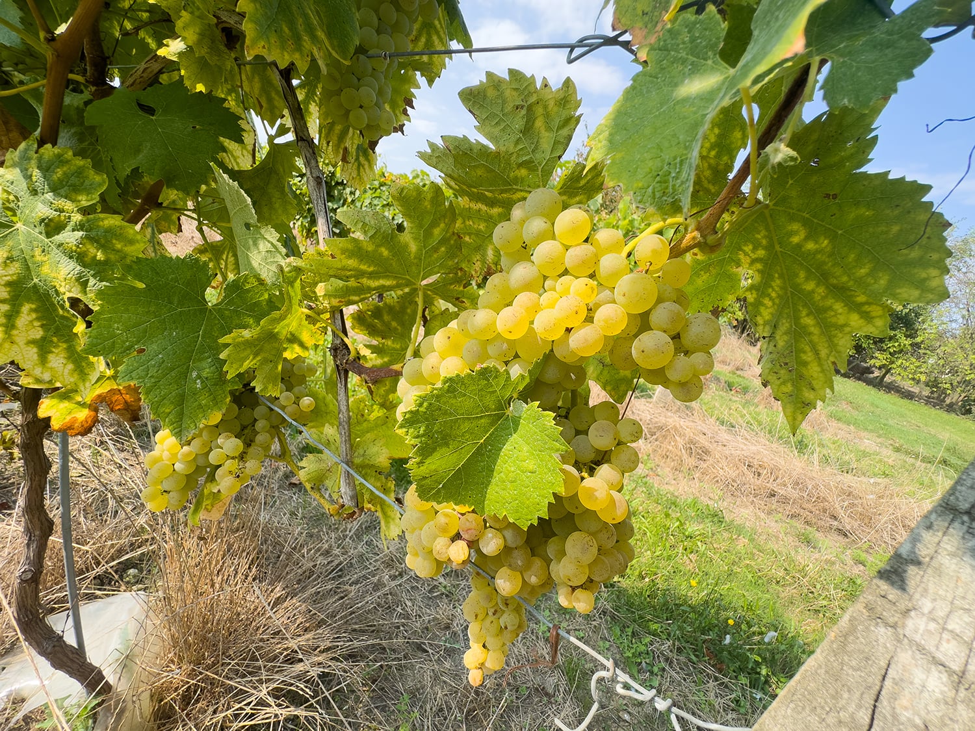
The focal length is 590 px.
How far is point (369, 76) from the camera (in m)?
0.423
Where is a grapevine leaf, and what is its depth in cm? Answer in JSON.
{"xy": [831, 256], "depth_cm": 28.9}
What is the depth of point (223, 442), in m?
0.434
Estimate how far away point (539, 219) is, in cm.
26.9
